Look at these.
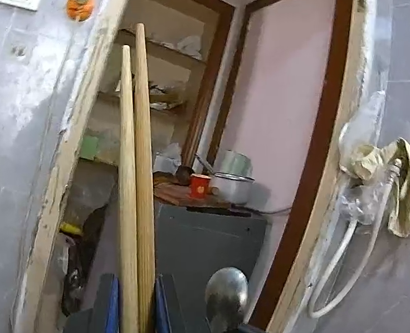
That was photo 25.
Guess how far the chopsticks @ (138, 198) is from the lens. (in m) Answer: 0.13m
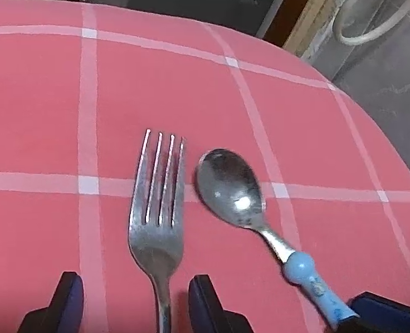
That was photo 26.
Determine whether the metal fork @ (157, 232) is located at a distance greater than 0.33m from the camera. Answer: No
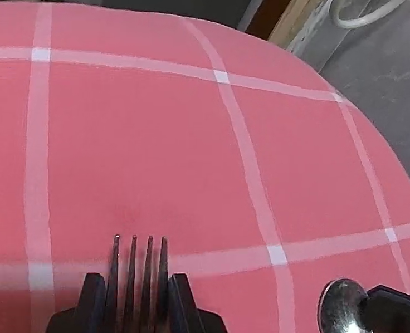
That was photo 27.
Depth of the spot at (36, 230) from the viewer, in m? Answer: 0.11m
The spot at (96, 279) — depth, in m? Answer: 0.10m
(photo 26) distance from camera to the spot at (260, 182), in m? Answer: 0.18m
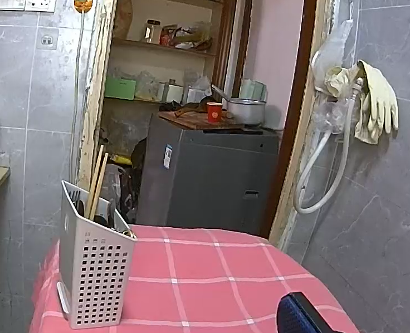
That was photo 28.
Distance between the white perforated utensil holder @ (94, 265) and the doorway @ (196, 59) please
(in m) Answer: 2.08m
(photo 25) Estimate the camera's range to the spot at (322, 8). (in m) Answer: 1.36m
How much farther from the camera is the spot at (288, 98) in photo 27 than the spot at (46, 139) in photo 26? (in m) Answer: 0.07m
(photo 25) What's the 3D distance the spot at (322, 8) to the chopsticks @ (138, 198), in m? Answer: 1.53m
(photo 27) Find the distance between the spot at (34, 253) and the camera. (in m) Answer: 0.11m
